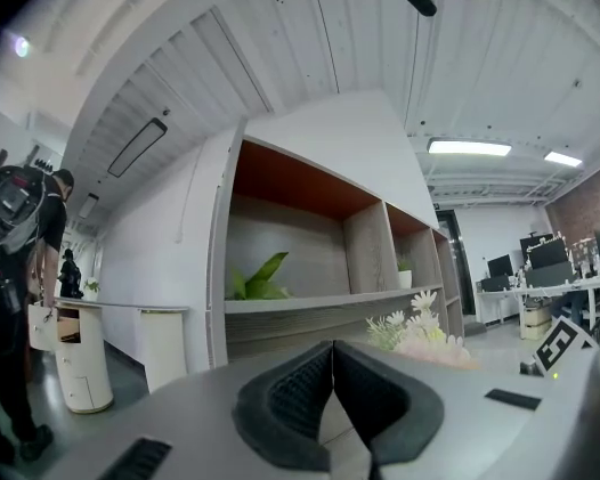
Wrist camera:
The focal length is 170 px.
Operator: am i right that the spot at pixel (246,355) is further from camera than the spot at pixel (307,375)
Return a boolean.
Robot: True
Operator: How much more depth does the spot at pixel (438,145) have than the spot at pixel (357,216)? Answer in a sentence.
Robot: Relative to the camera, the spot at pixel (438,145) is deeper than the spot at pixel (357,216) by 37.0 inches.
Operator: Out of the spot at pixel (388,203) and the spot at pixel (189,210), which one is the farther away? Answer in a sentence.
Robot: In this photo, of the spot at pixel (388,203) and the spot at pixel (189,210), the more distant one is the spot at pixel (189,210).
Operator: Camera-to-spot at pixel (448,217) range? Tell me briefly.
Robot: The spot at pixel (448,217) sits 119.2 inches from the camera.
